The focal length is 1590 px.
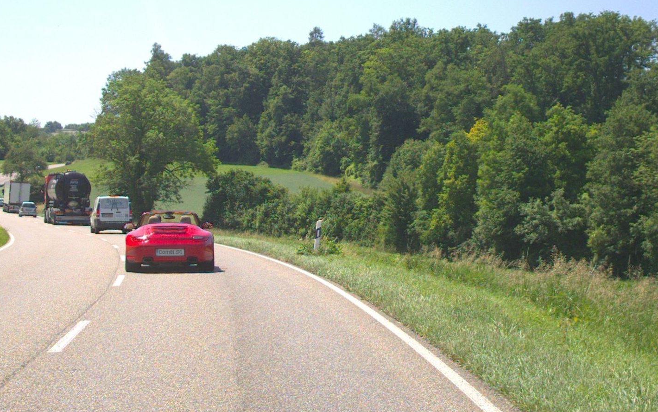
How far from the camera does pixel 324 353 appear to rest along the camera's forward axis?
15480 mm

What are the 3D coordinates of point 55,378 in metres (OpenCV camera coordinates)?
(-2.30, 1.44, 13.30)

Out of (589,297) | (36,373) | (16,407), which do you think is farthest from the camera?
(589,297)

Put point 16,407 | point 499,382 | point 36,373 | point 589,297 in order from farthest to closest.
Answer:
1. point 589,297
2. point 36,373
3. point 499,382
4. point 16,407

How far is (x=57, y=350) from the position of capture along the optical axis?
15.7 metres

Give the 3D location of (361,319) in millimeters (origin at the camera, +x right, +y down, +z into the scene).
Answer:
(405, 1406, 19855)

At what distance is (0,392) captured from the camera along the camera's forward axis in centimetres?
1234

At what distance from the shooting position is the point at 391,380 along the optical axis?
13.3 metres

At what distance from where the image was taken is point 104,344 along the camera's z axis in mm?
16335

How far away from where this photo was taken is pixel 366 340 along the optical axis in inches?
668

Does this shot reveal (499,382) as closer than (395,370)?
Yes

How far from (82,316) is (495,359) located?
25.1ft

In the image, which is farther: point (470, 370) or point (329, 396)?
point (470, 370)

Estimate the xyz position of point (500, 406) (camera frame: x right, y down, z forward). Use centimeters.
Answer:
(125, 146, 1167)

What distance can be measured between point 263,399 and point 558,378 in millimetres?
2241

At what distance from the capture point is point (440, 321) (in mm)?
18193

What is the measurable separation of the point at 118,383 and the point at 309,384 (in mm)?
1557

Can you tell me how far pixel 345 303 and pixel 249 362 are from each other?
8.26m

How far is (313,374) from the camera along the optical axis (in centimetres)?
1370

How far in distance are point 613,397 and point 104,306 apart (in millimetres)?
12004

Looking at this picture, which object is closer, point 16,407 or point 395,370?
point 16,407

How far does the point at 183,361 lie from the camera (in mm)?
14703

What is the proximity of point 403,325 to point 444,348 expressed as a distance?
2851 mm
